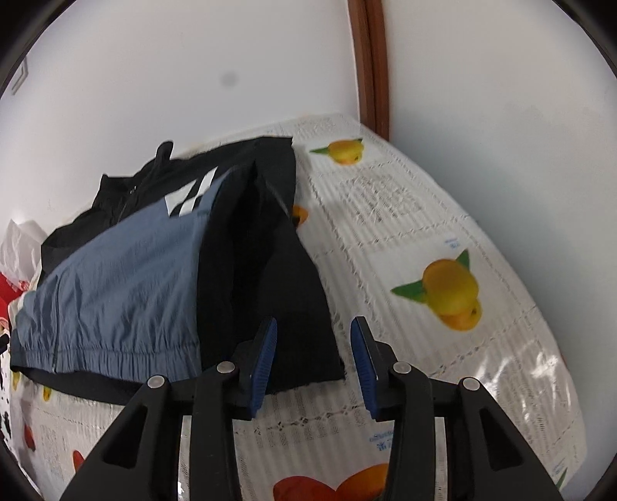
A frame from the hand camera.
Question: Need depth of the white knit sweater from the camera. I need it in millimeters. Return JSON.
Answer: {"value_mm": null}

Question: Can the camera see the white chevron logo right now? Return JSON.
Answer: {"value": true}

